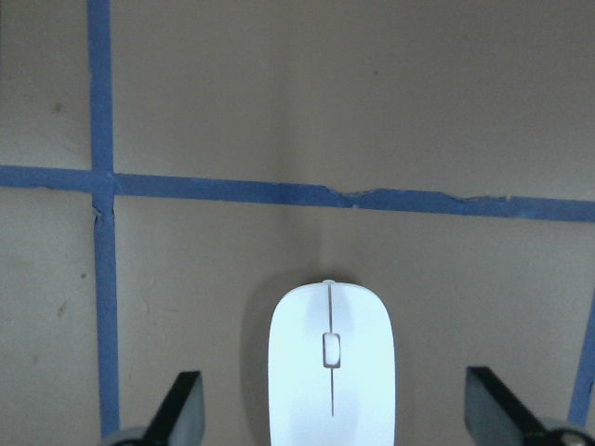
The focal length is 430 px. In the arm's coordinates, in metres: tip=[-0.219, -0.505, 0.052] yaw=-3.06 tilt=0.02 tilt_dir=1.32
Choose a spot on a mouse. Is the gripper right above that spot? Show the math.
Mouse: pixel (331, 346)
Going straight down, the gripper lands at: (327, 347)
Gap right in the image ≈ 0.002 m
Gap up in the image ≈ 0.001 m
Image right, in the arm's axes = (cos(yaw), sin(yaw)) = (cos(-3.06), sin(-3.06)) = (-0.997, -0.082)
Image up, in the arm's axes = (-sin(yaw), cos(yaw)) = (0.082, -0.997)
Move = gap right * image right + gap up * image up = 0.002 * (-0.997, -0.082) + 0.001 * (0.082, -0.997) = (-0.002, -0.001) m
New position = tip + move = (-0.219, -0.505) + (-0.002, -0.001) = (-0.221, -0.506) m
Length of the move = sqrt((-0.002)^2 + (-0.001)^2) = 0.002 m
Lined up (within 0.02 m)? 0.002 < 0.02, so yes
